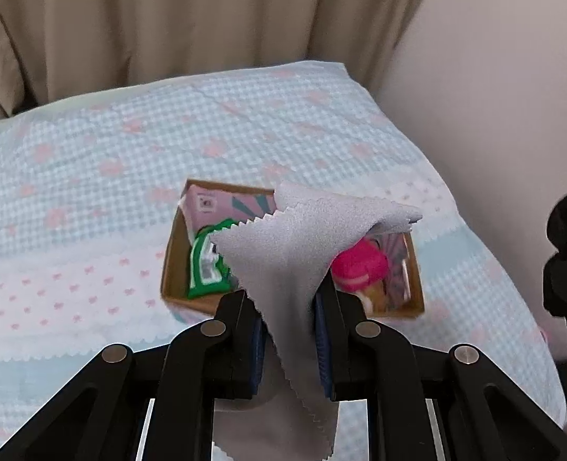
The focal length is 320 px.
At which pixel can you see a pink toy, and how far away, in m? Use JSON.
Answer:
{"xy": [359, 266], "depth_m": 0.413}

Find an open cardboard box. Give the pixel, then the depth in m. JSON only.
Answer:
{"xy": [175, 264], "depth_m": 0.382}

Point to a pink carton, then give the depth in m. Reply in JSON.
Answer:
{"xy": [227, 206], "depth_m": 0.452}

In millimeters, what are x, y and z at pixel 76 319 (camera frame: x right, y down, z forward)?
(-297, 139, 389)

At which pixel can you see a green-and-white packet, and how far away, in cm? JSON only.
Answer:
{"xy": [206, 264], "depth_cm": 41.2}

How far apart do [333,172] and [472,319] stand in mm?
374

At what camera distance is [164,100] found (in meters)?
0.572

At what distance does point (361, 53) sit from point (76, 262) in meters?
0.919

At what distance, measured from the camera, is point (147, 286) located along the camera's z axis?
44.0cm

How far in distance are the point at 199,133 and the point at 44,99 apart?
0.492 m

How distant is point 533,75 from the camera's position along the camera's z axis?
1.501 feet

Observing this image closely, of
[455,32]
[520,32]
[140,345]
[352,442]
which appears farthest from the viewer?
[455,32]

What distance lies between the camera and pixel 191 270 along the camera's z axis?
42.4 centimetres

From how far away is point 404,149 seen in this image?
2.181ft

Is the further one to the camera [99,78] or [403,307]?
[99,78]

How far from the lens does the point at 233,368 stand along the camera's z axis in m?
0.073

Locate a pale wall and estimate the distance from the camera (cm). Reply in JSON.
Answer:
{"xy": [553, 48], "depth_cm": 38.7}

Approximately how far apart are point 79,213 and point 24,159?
0.193 m

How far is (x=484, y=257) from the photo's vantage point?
55.5cm

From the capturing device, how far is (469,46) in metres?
0.576

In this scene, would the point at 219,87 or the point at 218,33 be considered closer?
the point at 219,87

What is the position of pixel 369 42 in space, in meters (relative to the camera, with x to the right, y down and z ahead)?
(0.255, -0.550, 0.819)
